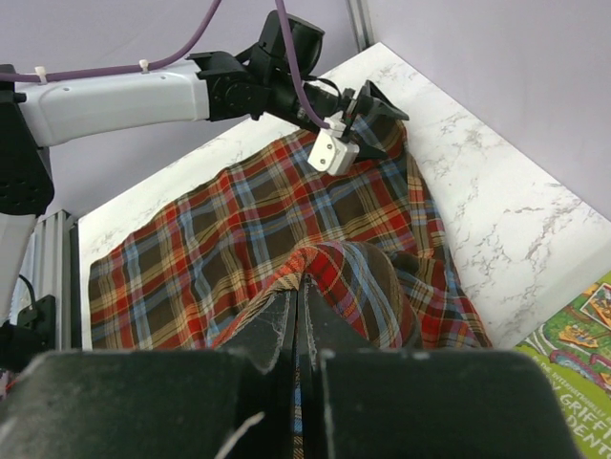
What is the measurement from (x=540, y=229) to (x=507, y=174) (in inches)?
3.60

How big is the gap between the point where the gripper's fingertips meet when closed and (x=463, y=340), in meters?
0.30

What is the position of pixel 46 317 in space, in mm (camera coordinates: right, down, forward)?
(-434, 147, 621)

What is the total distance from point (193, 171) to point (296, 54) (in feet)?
1.13

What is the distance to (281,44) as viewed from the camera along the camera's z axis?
0.44 metres

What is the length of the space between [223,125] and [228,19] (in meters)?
0.21

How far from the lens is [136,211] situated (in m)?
0.70

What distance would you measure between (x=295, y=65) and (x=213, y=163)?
322 millimetres

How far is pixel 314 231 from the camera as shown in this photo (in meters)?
0.53

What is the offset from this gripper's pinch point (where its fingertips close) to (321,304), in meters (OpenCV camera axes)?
(0.007, 0.001, -0.040)

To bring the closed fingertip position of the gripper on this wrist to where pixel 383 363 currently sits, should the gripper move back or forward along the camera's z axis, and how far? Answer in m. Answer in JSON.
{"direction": "back", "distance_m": 0.116}

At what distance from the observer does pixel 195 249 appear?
0.60 metres

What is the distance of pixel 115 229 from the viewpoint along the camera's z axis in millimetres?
699

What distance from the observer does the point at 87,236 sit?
0.71 metres

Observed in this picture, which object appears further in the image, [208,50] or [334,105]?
[208,50]

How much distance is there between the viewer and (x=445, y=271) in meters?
0.44

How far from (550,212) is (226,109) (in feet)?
1.35

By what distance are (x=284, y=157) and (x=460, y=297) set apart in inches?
14.49

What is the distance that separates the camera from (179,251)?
61.1 cm

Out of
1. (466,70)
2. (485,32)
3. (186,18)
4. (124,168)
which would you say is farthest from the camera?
(124,168)

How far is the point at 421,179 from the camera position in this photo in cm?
52.7

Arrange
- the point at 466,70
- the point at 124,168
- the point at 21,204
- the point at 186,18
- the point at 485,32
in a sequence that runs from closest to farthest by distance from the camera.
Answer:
1. the point at 21,204
2. the point at 485,32
3. the point at 466,70
4. the point at 186,18
5. the point at 124,168

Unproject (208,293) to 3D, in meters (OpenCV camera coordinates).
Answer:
(-0.137, 0.090, 0.536)

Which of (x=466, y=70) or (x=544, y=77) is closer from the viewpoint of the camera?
(x=544, y=77)

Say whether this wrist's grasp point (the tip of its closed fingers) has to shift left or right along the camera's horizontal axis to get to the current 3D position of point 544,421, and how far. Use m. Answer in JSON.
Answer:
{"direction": "right", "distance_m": 0.021}

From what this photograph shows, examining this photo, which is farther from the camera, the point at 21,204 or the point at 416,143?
the point at 416,143

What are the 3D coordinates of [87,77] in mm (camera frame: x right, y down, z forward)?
(-222, -156, 377)
